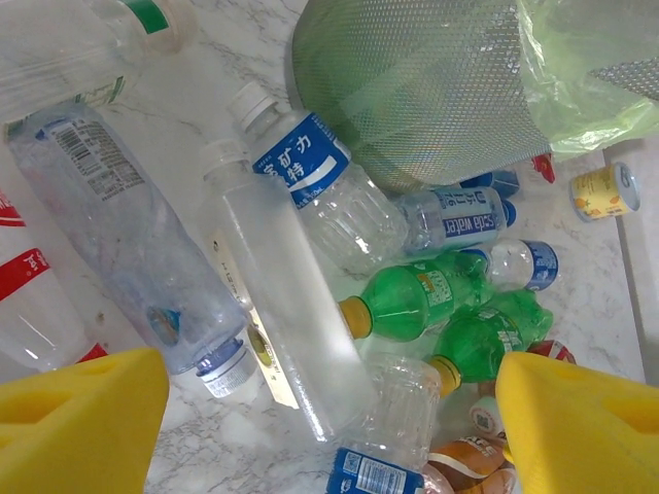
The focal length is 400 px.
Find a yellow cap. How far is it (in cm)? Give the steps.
Pixel: (353, 308)
Endpoints: (349, 298), (366, 336)
Apparent size = √((366 - 349)² + (336 - 298)²) = 42 px
True size ≈ 3.0 cm
Distance from the camera = focal length × true size / apparent size = 400 × 3.0 / 42 = 28.6 cm
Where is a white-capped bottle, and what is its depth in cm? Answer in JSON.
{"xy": [42, 329], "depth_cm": 19.6}
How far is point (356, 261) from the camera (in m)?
0.313
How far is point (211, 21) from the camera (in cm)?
32.7
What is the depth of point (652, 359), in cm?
64.9
